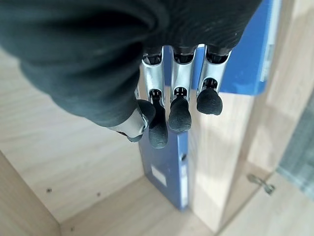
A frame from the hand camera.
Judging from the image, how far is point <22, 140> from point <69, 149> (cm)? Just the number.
11.1
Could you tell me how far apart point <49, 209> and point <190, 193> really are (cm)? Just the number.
43.2
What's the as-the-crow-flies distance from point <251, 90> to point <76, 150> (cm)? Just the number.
45.3
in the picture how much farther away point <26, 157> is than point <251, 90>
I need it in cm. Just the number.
13.4
